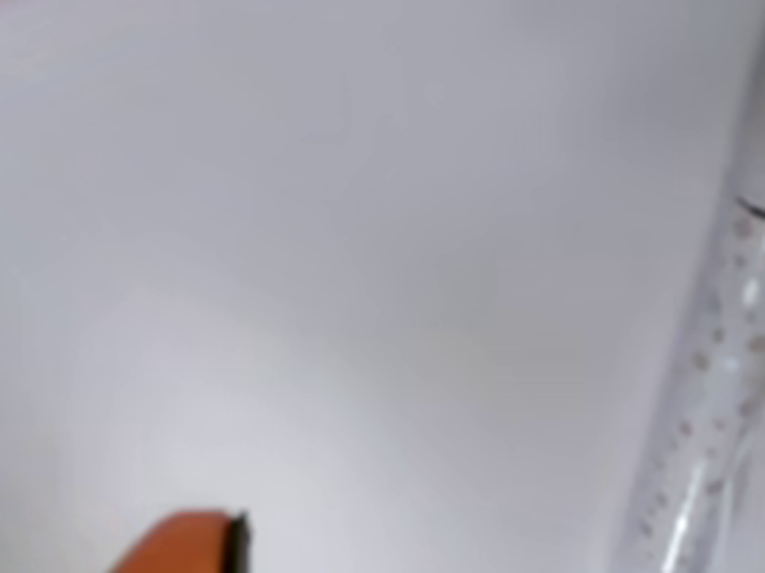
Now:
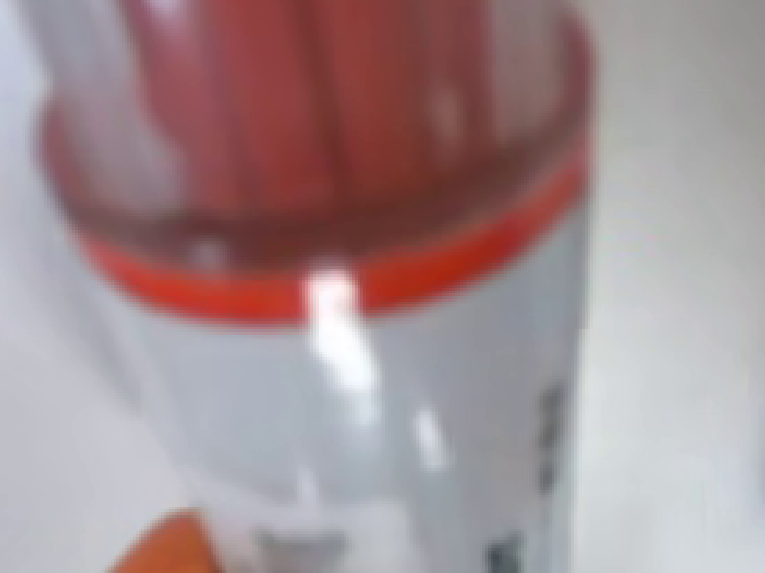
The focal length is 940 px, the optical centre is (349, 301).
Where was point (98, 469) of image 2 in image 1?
out of view
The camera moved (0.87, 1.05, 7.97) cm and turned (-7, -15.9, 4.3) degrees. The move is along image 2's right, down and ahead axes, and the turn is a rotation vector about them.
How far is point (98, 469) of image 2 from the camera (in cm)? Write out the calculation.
Same point in image 1: out of view, so can't triangulate
Estimated depth ≈ 7.2 cm
